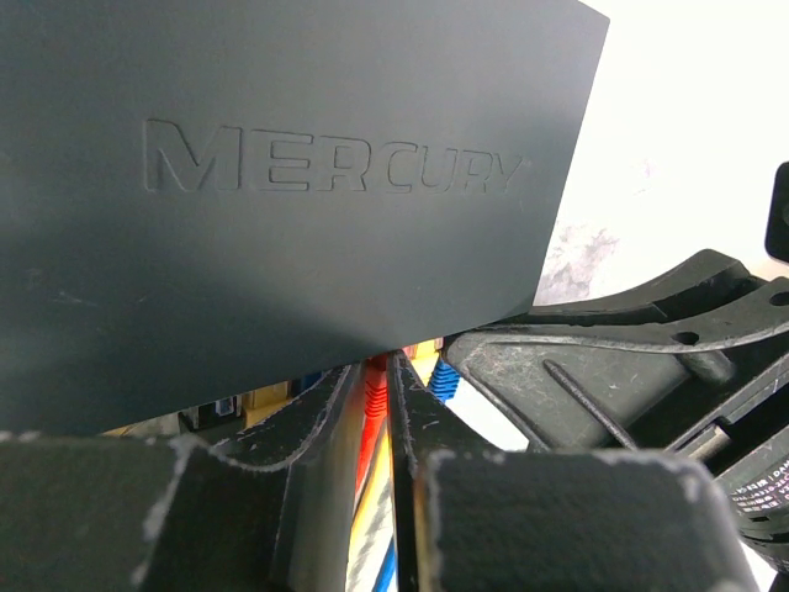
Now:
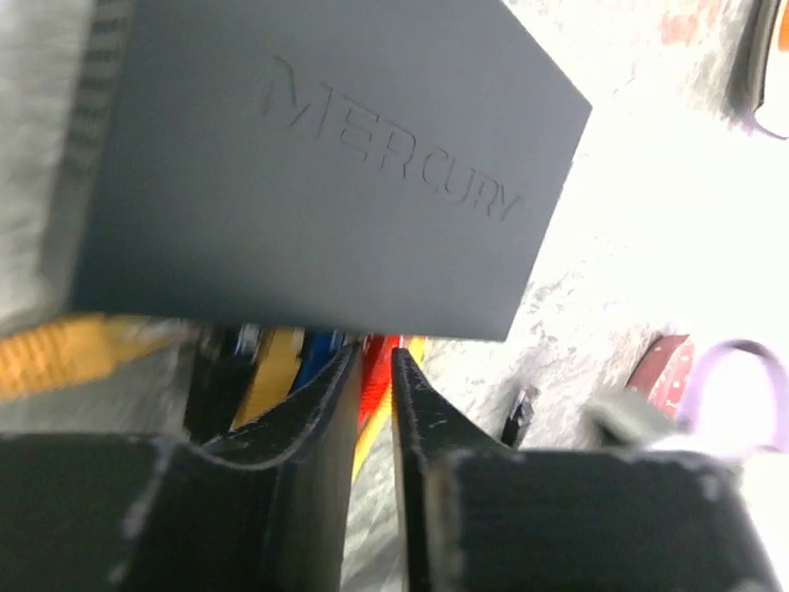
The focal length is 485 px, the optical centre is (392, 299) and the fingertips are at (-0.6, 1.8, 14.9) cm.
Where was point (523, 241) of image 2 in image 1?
[537, 201]
